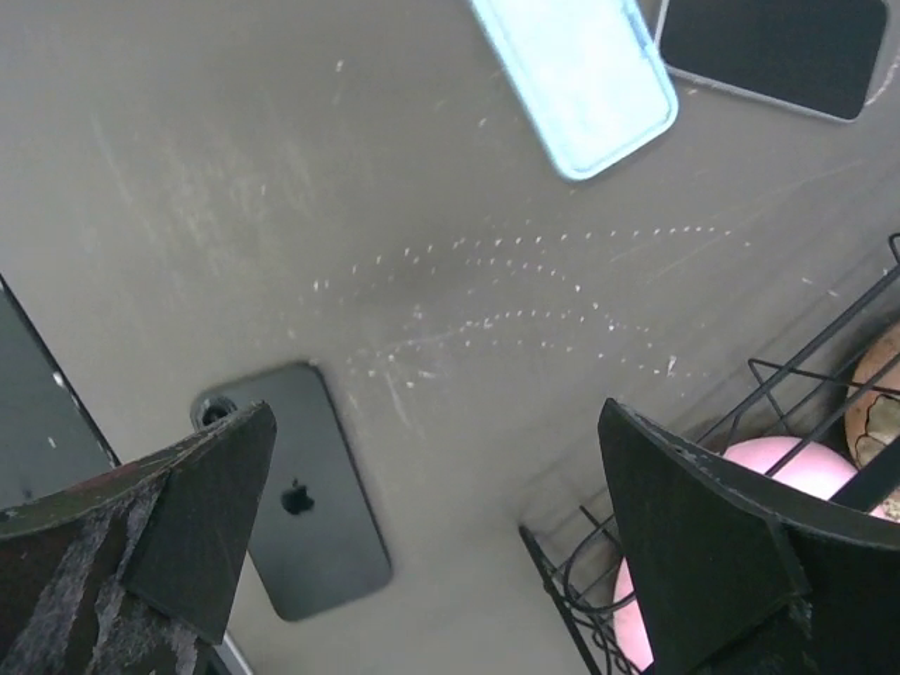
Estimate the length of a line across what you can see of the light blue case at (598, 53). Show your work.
Real span ≈ 7.8 cm
Edges: (519, 95), (646, 29)
Span in the image = √((646 - 519)² + (95 - 29)²) = 143 px
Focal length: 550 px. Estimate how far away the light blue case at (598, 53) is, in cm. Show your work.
Distance from the camera = focal length · real span / span in the image = 550 · 7.8 / 143 = 30.0 cm
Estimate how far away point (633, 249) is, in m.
0.325
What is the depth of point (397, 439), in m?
0.319
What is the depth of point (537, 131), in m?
0.299
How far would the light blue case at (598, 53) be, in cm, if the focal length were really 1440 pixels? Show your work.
Distance from the camera = focal length · real span / span in the image = 1440 · 7.8 / 143 = 78.5 cm
